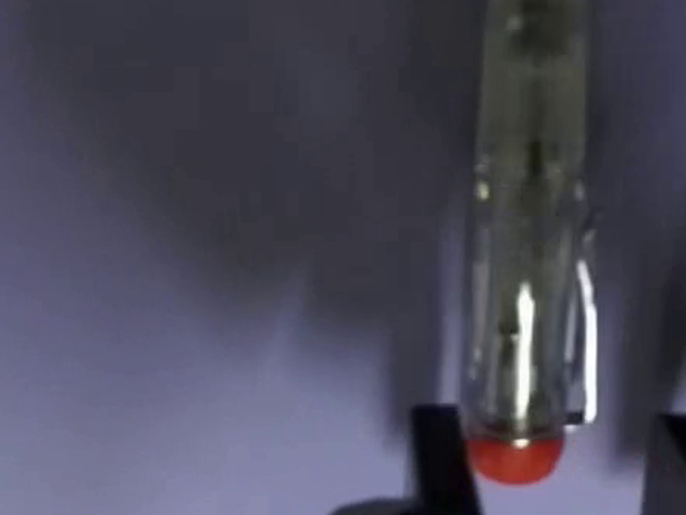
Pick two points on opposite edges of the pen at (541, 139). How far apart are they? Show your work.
True span ≈ 1.6 cm
Opposite edges: (475, 139), (587, 139)
Span in pixels = 587 - 475 = 112 px
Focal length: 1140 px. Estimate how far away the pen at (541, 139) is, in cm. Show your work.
Distance from the camera = focal length * true span / span in pixels = 1140 * 1.6 / 112 = 16.3 cm
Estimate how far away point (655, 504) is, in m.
0.17
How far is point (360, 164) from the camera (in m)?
0.17
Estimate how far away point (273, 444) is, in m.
0.19
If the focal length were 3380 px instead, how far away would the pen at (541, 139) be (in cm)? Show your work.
Distance from the camera = focal length * true span / span in pixels = 3380 * 1.6 / 112 = 48.3 cm
